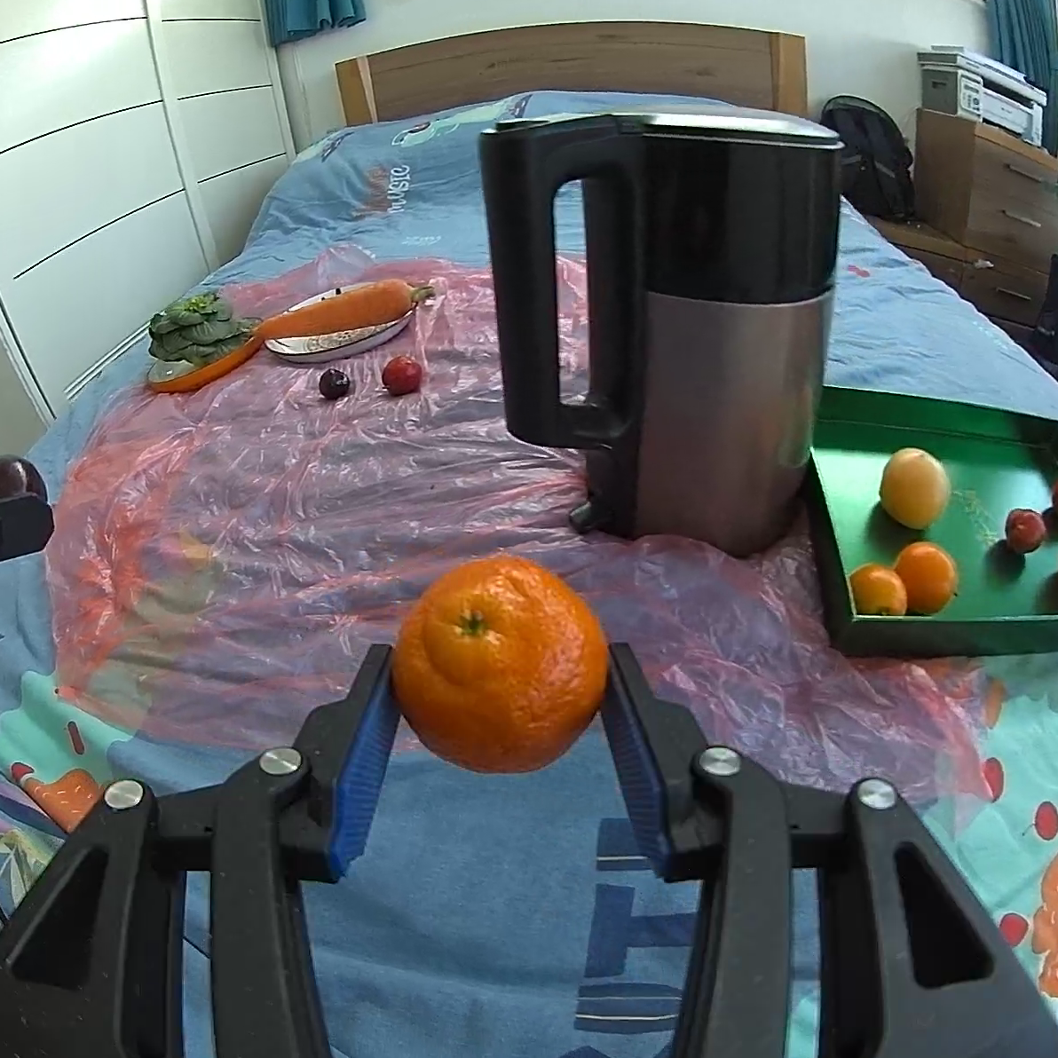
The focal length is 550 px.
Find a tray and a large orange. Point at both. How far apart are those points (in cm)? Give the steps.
Tray: at (857, 446), depth ≈ 34.4 cm
Large orange: at (502, 658), depth ≈ 9.5 cm
Offset in the image plane ≈ 28.0 cm
Depth offset = 34.4 - 9.5 = 24.9 cm
Total distance = √(offset in the image plane² + depth offset²) = √(28.0² + 24.9²) = 37.5 cm
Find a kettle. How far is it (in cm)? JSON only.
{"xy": [709, 213], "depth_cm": 18.0}
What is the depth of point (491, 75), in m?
1.340
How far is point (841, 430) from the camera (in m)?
0.358
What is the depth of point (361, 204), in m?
1.115
